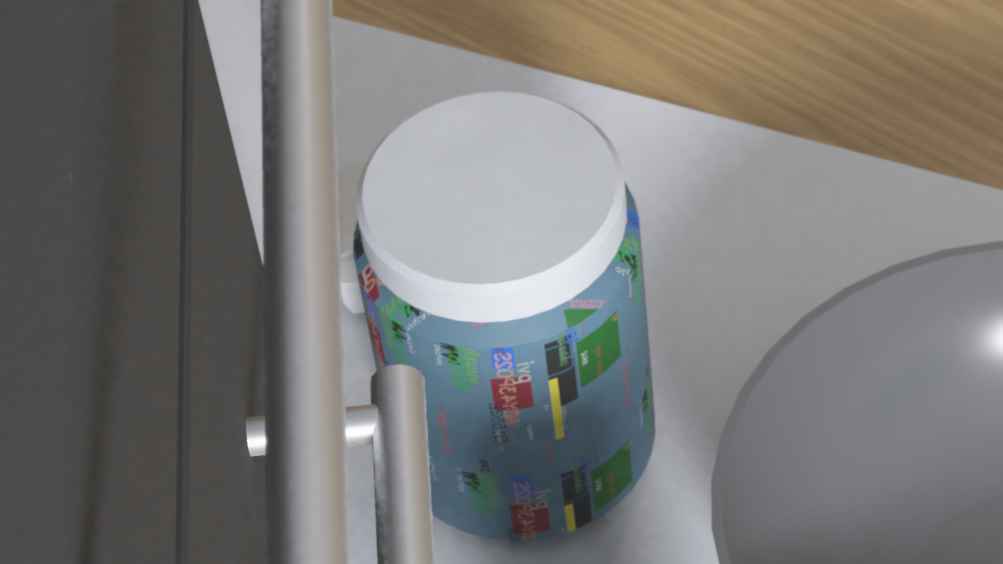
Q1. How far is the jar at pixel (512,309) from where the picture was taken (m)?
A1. around 0.715 m

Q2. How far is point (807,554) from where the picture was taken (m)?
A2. around 0.767 m

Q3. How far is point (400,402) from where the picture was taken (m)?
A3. around 0.552 m

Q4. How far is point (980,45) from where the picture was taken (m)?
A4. around 0.904 m

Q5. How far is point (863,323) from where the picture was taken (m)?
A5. around 0.784 m

